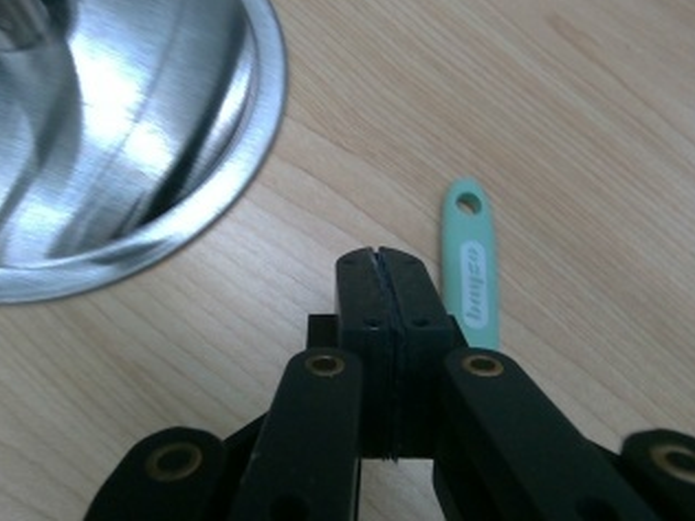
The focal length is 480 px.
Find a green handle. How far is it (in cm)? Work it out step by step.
Location: (469, 262)
Endpoints: (443, 263), (495, 263)
Apparent span = 495 - 443 = 52 px
Real span ≈ 1.5 cm
Depth = focal length · real span / apparent span = 480 · 1.5 / 52 = 13.8 cm
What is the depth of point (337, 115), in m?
0.152
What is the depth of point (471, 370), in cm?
6.9
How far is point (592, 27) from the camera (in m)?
0.172
